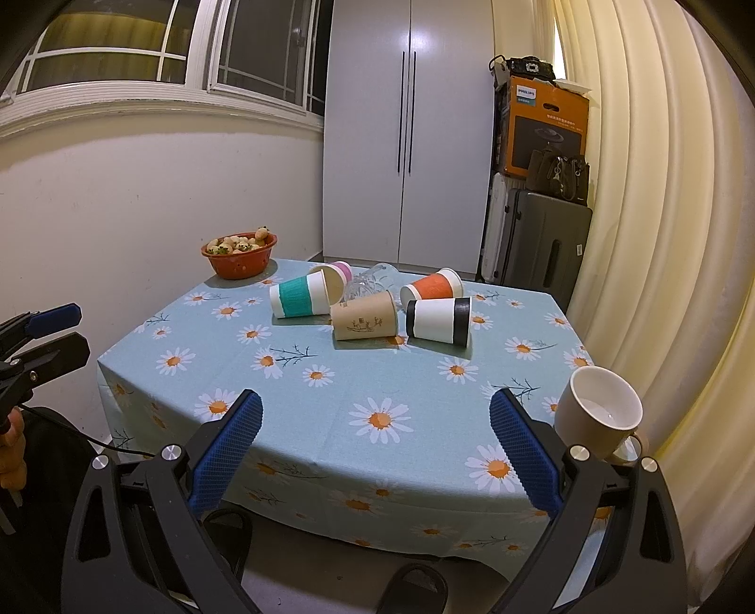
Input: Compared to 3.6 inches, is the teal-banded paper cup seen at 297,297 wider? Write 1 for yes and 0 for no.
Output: 0
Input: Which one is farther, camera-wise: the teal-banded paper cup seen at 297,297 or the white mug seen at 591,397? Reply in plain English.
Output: Of the teal-banded paper cup seen at 297,297 and the white mug seen at 591,397, the one sitting further away is the teal-banded paper cup.
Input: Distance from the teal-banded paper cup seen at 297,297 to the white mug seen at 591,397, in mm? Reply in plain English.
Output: From the white mug seen at 591,397 to the teal-banded paper cup seen at 297,297 it is 437 millimeters.
